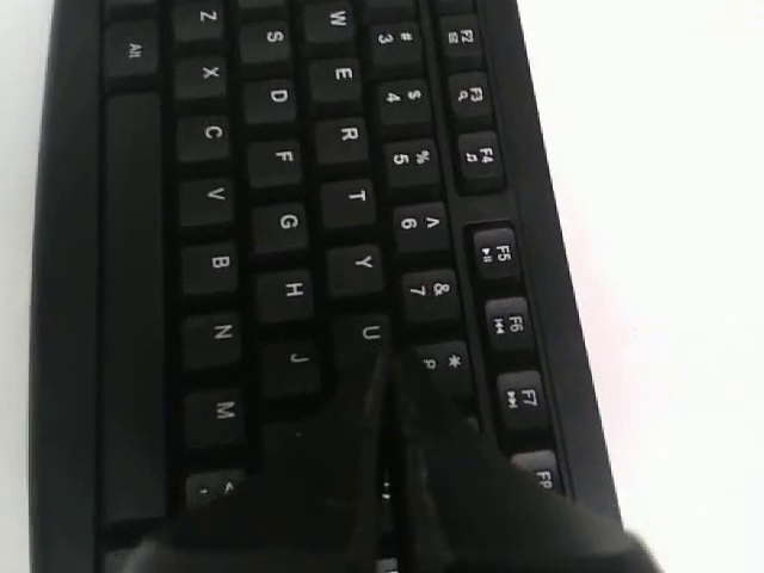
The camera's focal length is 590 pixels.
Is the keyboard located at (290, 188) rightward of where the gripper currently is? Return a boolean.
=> false
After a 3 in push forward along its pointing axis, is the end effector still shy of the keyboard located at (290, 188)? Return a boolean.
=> false
